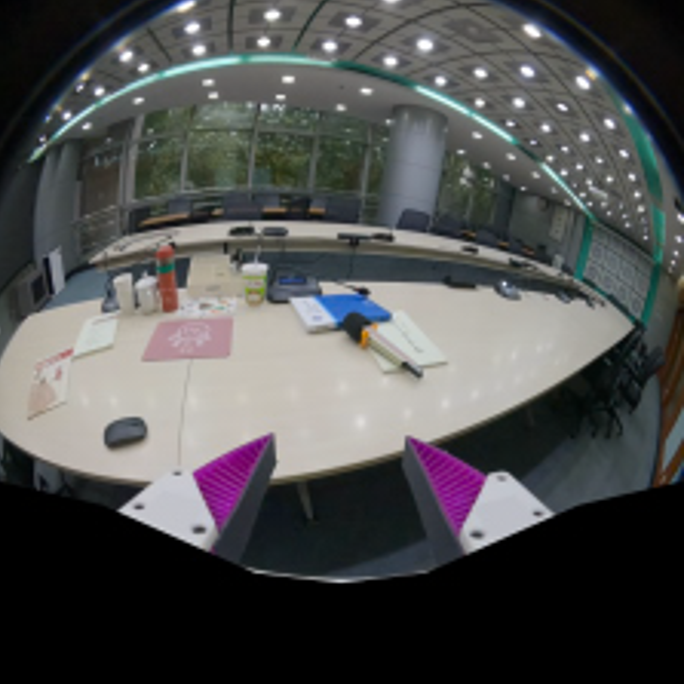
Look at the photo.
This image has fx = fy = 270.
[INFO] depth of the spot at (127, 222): 11.2 ft.
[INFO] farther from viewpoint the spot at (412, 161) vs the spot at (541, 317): The spot at (412, 161).
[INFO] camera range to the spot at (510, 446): 4.5 ft.
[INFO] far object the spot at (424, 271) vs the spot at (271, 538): The spot at (424, 271).
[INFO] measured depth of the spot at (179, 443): 1.3 ft.
